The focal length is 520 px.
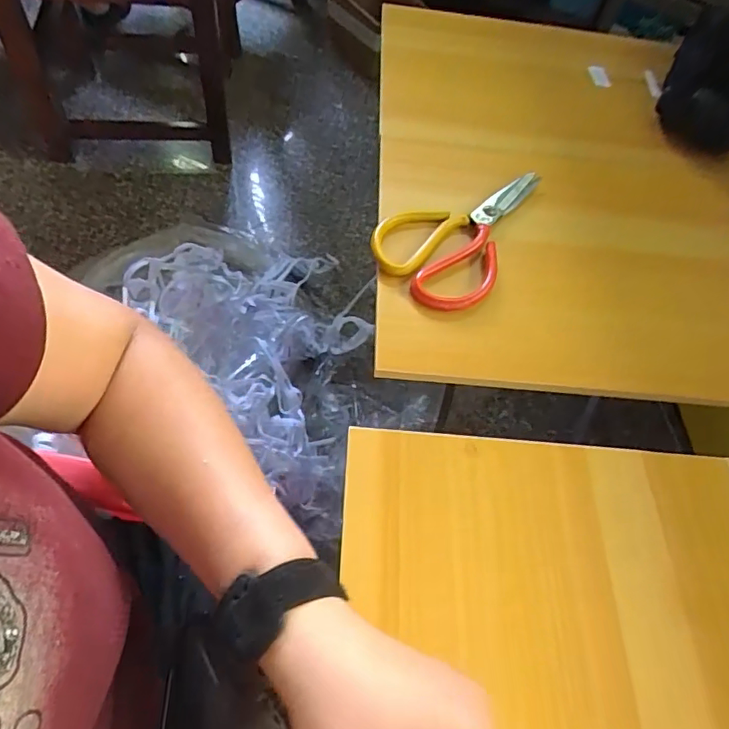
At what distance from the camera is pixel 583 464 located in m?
0.394

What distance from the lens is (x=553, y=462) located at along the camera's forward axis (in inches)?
15.49

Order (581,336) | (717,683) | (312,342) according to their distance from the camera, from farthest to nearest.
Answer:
(312,342)
(581,336)
(717,683)

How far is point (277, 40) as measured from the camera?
57.87 inches

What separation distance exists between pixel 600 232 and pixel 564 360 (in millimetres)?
164

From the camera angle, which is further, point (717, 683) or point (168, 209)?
point (168, 209)

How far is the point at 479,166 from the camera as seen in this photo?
1.816 ft

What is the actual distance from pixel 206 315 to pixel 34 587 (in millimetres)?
656

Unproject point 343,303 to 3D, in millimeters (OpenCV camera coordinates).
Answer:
(-43, -125, 1068)

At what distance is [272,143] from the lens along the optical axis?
1.250 meters

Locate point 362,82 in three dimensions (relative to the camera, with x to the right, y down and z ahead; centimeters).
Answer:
(-0.4, -67.1, 124.7)

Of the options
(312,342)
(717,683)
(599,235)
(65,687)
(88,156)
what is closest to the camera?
(65,687)

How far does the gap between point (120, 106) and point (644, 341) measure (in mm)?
1256

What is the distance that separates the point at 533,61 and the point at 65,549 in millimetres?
695

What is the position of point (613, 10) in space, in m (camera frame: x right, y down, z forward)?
(0.572, -0.814, 1.206)

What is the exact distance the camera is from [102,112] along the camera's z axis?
1.241 m

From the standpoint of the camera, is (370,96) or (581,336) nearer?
(581,336)

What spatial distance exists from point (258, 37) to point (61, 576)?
1.616m

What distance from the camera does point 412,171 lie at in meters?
0.550

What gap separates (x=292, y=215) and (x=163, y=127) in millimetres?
344

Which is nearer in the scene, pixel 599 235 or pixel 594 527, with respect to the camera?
pixel 594 527

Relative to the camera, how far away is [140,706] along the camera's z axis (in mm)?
361

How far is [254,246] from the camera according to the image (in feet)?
3.525
